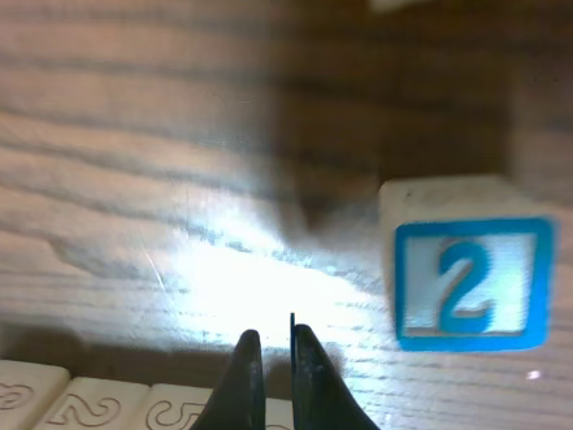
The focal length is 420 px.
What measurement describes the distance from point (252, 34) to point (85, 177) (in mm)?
62

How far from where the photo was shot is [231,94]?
10.7cm

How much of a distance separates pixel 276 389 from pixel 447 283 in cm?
7.5

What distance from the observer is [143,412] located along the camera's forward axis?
12.8 cm

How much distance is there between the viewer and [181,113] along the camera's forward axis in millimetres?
110

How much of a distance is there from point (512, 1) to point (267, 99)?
0.06 meters

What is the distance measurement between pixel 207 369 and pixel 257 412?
71mm

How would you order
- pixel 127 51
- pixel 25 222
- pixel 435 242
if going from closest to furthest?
pixel 435 242 < pixel 127 51 < pixel 25 222

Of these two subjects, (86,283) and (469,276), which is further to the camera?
(86,283)

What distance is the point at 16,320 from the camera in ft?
0.46

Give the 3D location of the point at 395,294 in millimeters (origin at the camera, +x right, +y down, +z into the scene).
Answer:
(22, 16, 87)

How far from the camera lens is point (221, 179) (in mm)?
115

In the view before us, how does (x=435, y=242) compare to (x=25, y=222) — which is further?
(x=25, y=222)

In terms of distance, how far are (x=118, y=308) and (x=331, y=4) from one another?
4.23 inches

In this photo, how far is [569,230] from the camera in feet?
0.36

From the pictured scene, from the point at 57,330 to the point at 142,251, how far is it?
46 mm

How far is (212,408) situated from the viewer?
2.48 inches

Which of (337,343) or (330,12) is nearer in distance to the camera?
(330,12)

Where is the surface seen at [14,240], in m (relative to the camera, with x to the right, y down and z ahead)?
(-0.086, 0.008, 0.128)

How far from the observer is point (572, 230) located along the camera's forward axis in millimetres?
109

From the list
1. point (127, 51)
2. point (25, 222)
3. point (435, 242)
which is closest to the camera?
point (435, 242)

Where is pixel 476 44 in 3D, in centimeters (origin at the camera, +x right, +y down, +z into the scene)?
(4.3, -3.9, 9.8)

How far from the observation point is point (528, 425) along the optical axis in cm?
13.0
